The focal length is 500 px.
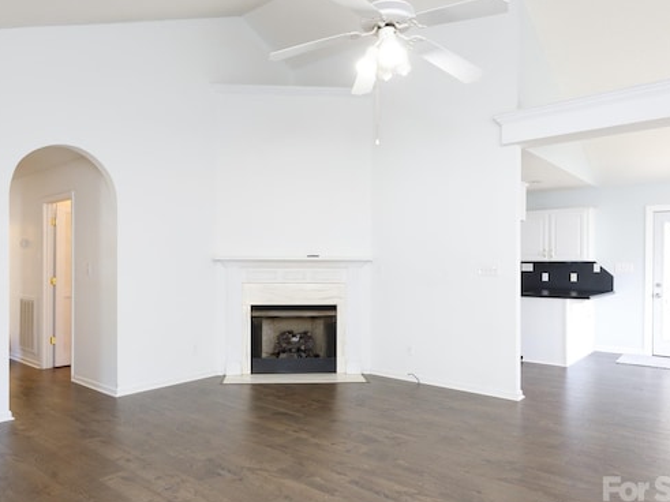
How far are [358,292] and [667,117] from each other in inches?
128

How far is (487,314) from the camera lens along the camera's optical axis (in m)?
4.96

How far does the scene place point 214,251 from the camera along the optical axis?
5.55 metres

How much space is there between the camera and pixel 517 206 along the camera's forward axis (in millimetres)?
4776

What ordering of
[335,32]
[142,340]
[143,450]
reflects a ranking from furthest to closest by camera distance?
[335,32] → [142,340] → [143,450]

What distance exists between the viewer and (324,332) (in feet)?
19.4

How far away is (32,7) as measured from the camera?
3.63 metres

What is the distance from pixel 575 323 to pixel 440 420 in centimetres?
338

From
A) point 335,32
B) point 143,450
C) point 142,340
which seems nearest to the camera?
point 143,450

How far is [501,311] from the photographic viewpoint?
16.0 ft

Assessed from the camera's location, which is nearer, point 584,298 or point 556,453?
point 556,453

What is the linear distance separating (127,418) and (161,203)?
6.94ft

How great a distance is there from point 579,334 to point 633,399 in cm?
199

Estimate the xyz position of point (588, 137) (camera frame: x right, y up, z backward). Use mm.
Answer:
(2192, 984, -4540)

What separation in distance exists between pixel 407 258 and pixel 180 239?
2.43 m

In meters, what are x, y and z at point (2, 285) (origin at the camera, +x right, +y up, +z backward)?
(-2.67, -0.28, -3.89)

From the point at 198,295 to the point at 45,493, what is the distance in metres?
2.83

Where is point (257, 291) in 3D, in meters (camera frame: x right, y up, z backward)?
(-0.88, -0.45, -5.63)

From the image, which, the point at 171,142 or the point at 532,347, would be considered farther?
the point at 532,347

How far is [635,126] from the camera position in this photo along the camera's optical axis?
4199 mm

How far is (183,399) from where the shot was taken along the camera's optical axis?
456 centimetres

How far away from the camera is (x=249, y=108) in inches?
223

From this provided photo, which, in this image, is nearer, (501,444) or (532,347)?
(501,444)
